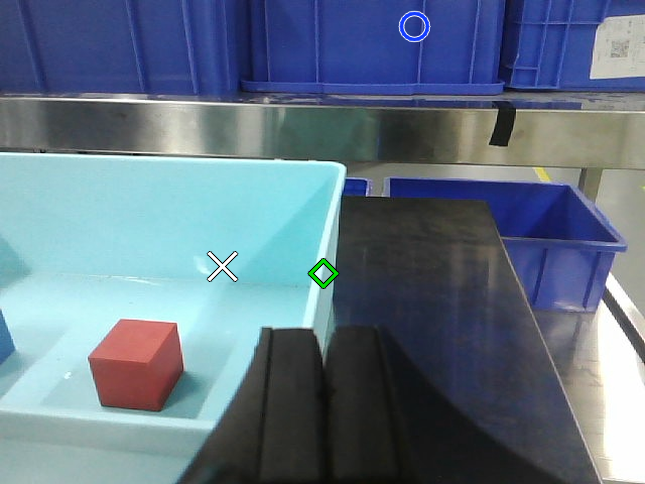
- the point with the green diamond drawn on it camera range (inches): 9.2
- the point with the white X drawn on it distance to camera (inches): 15.0
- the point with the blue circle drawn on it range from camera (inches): 25.0
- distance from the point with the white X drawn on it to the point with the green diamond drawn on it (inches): 6.6
